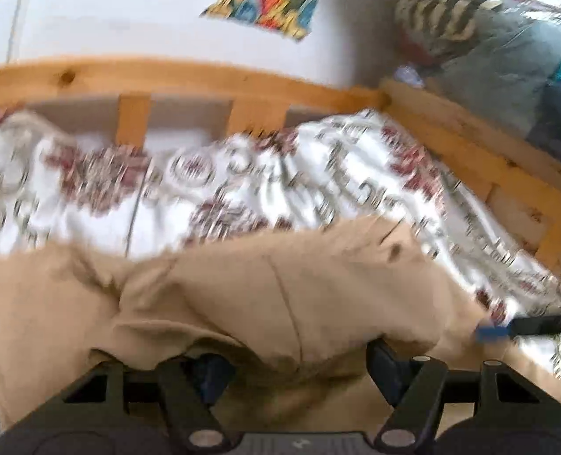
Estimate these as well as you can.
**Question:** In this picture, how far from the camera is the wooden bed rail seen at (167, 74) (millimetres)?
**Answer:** approx. 441 mm

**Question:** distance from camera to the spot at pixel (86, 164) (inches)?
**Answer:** approx. 15.0 in

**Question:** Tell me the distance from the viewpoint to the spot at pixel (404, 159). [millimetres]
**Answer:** approx. 537 mm

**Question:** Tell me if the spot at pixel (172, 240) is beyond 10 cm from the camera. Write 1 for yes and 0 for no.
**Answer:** 1

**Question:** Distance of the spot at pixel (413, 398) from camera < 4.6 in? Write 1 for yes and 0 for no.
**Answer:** 1

